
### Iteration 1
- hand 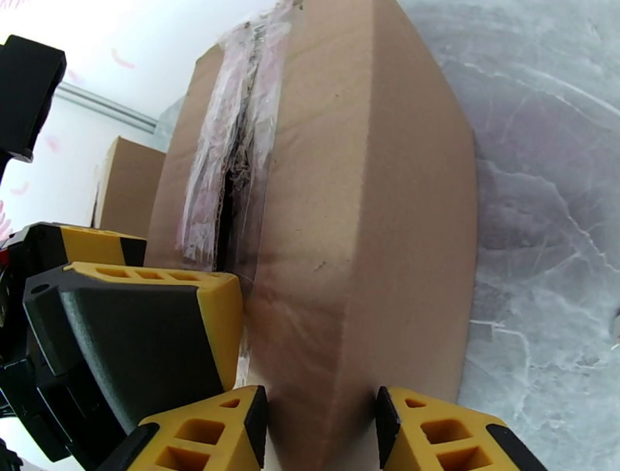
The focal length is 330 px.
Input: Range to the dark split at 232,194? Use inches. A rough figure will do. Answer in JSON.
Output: {"estimate_in": 5}
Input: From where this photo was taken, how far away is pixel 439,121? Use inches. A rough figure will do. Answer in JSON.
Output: {"estimate_in": 6}
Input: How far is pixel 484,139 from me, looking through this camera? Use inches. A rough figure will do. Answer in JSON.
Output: {"estimate_in": 9}
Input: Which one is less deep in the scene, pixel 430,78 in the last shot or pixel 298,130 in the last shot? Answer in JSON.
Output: {"estimate": "pixel 298,130 in the last shot"}

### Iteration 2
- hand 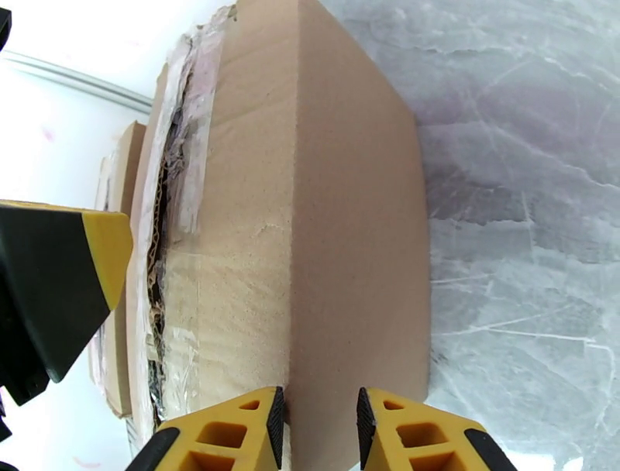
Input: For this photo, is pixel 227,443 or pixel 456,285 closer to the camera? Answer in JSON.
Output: {"estimate": "pixel 227,443"}
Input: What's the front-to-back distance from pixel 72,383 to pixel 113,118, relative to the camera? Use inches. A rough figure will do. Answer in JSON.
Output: {"estimate_in": 4}
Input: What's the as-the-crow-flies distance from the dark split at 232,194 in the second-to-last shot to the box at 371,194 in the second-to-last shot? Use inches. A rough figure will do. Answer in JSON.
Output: {"estimate_in": 2}
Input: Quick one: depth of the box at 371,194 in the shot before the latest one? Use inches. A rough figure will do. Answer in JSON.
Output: {"estimate_in": 4}
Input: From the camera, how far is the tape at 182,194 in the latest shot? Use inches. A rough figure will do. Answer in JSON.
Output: {"estimate_in": 5}
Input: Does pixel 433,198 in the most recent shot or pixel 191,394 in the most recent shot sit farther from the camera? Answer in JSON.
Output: {"estimate": "pixel 433,198 in the most recent shot"}
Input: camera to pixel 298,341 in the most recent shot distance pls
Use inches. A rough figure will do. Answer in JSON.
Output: {"estimate_in": 4}
